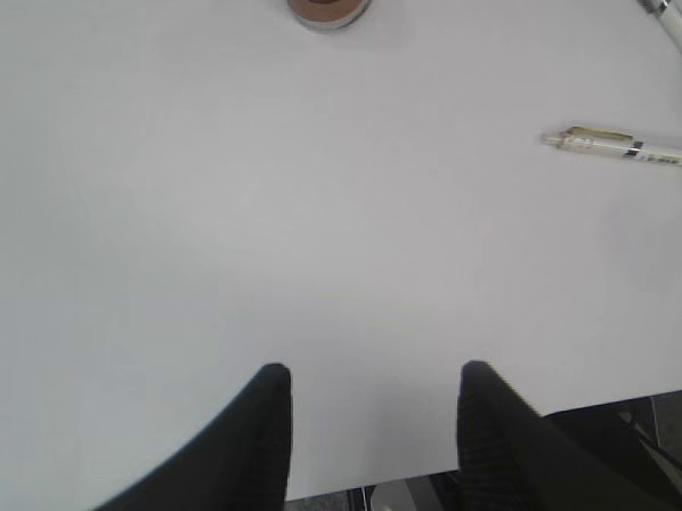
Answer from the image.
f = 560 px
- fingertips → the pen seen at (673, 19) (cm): 36.5
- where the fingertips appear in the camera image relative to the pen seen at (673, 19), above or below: below
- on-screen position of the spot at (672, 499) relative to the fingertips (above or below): below
